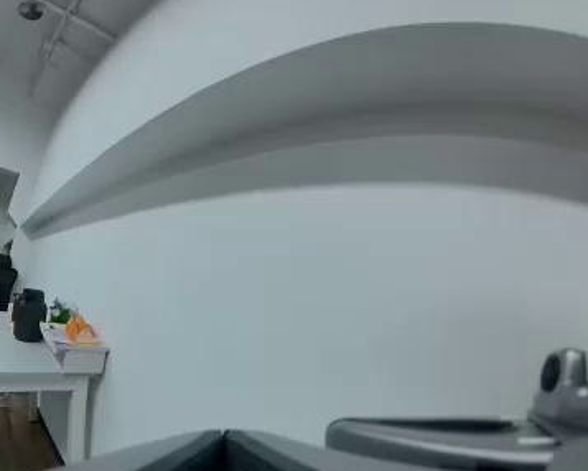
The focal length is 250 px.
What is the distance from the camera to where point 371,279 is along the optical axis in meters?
0.396

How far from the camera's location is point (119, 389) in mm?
519

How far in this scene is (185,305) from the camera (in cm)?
52.3

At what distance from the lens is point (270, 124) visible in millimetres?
574

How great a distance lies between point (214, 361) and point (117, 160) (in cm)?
73.1

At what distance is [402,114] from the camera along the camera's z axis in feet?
1.557

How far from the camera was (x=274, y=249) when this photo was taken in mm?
481

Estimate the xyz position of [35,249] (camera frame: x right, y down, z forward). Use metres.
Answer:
(-2.306, -0.045, 1.521)

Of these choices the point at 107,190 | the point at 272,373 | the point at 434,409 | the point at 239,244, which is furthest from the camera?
the point at 107,190

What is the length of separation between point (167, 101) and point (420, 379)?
2.385ft

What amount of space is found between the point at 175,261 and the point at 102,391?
550 millimetres

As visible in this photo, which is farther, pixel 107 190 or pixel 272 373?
pixel 107 190

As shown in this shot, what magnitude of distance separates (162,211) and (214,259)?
0.947 feet

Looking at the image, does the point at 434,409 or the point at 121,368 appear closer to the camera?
the point at 434,409

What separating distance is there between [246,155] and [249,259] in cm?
26.0

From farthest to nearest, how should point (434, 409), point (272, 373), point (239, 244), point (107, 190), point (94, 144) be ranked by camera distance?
point (107, 190), point (94, 144), point (239, 244), point (272, 373), point (434, 409)

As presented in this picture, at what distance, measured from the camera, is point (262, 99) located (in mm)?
500

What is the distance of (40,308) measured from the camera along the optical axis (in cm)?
61.2

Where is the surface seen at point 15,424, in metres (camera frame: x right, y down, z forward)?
(-1.731, 1.118, 0.610)

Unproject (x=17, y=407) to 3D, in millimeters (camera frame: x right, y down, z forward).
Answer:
(-1926, 1127, 749)

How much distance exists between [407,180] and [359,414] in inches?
14.68

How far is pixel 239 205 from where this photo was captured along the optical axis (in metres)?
0.558

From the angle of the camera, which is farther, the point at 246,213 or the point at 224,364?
the point at 246,213
